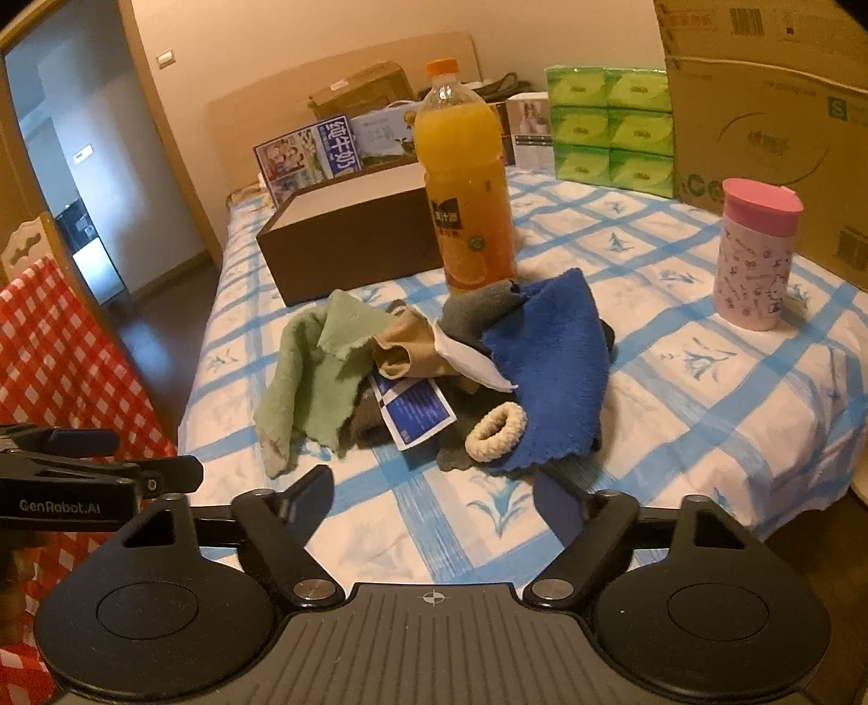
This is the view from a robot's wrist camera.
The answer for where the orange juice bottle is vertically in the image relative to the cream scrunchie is up.
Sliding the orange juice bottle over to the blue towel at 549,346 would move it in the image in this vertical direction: down.
